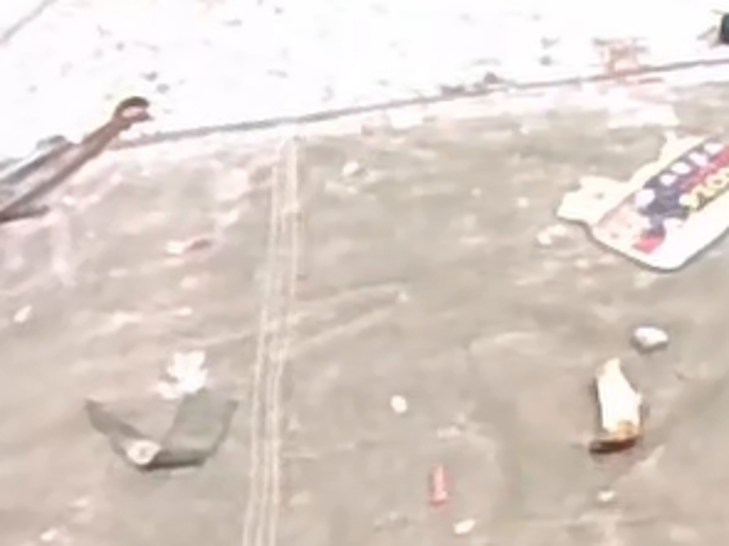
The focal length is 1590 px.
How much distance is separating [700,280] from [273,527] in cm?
38.9

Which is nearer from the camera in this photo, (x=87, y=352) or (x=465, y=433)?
(x=465, y=433)

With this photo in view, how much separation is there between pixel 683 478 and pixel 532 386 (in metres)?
0.143

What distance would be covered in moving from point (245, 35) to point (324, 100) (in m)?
0.149

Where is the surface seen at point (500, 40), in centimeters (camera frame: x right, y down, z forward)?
(13.5, -23.0, 157.5)

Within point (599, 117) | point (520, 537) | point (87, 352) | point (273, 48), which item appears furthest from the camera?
point (273, 48)

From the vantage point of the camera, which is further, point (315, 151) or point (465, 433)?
point (315, 151)

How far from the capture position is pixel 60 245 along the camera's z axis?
1378mm

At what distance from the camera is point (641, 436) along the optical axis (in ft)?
3.679

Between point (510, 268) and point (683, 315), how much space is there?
0.484 ft

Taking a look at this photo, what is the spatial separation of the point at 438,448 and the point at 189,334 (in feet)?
0.793

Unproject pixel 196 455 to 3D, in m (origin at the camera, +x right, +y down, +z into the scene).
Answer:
(-0.122, 0.134, 1.174)

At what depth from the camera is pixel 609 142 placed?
54.65 inches

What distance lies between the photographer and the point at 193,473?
116.4cm

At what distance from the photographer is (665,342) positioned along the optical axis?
1193 millimetres

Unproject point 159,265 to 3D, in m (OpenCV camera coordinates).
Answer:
(-0.170, -0.006, 1.349)

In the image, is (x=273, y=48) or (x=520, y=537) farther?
(x=273, y=48)

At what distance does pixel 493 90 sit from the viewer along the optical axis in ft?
4.891

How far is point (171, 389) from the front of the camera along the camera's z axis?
1.231m

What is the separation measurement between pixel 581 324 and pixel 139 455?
1.137 feet

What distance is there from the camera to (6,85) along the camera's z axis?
158.5cm

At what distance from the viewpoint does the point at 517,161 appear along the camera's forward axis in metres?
1.382

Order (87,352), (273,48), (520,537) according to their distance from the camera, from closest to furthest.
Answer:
(520,537), (87,352), (273,48)
